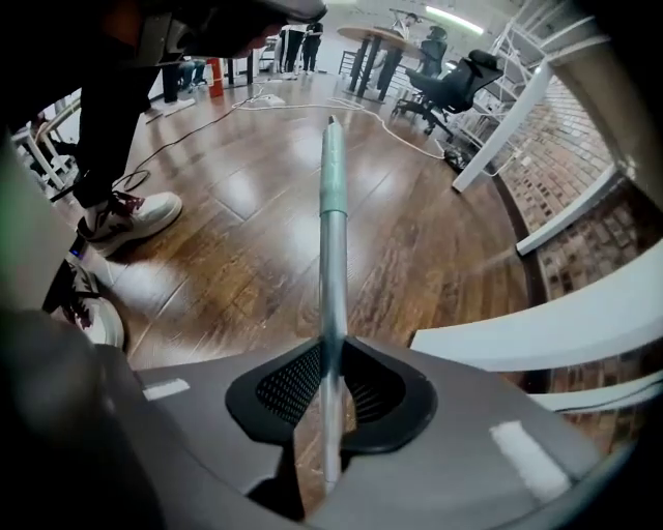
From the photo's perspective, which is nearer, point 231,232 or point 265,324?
point 265,324

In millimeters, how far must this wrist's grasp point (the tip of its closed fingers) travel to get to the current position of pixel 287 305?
152

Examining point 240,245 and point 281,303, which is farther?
point 240,245

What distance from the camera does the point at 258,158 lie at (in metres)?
0.381

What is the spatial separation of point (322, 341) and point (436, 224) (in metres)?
0.478

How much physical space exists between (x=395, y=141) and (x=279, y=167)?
2.137 feet

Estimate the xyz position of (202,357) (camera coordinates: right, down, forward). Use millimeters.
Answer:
(-202, 149, 176)

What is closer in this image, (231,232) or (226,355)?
(226,355)

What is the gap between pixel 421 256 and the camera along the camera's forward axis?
0.346 metres

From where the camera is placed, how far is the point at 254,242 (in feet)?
0.899

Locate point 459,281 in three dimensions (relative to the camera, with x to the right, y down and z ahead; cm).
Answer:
(33.0, 5.2, 34.2)

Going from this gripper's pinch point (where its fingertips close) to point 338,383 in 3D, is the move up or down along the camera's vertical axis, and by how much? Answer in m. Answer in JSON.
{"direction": "down", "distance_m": 0.039}

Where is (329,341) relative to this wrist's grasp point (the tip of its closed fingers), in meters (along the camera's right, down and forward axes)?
(0.005, 0.003, -0.005)

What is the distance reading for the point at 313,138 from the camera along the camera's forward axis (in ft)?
1.603

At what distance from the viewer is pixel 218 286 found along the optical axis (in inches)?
8.95

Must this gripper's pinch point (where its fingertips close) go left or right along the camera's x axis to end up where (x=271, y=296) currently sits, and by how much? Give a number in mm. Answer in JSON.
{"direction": "left", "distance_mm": 93}

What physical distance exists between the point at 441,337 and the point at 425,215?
35.8cm

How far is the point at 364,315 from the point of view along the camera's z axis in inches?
10.27

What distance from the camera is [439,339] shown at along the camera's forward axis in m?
0.191

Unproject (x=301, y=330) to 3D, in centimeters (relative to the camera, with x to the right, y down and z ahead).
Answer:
(-4.9, 10.9, 23.0)

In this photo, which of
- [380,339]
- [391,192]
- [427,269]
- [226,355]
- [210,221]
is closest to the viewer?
[226,355]

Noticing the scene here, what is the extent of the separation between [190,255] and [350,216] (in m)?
0.343

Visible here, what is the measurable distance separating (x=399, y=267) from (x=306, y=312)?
0.211 m

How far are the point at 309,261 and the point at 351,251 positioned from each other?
0.088 metres

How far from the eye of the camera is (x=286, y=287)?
0.254 m

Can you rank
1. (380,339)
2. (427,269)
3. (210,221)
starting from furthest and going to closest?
(427,269)
(210,221)
(380,339)

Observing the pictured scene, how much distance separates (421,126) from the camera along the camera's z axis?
3.416ft
